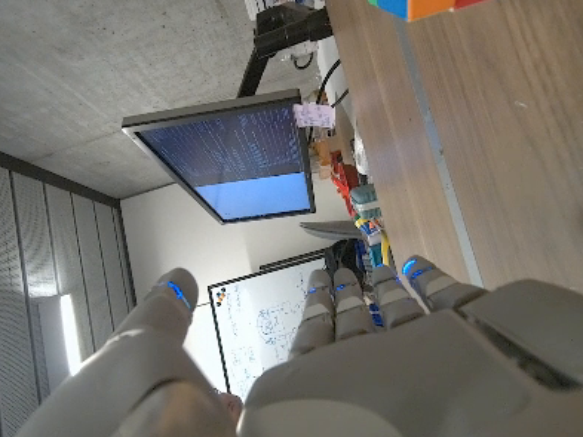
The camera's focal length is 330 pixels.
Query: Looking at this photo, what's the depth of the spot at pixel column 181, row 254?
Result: The depth is 237 cm.
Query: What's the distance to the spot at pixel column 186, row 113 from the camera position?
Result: I'd estimate 66 cm.
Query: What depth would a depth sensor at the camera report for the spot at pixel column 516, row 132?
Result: The spot at pixel column 516, row 132 sits about 17 cm away.
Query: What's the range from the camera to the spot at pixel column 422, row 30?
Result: Looks like 25 cm.
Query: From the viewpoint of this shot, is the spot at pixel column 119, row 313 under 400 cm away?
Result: yes
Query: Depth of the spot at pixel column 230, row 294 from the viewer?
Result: 199 cm from the camera.
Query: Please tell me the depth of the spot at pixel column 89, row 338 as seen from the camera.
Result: Looks like 179 cm.
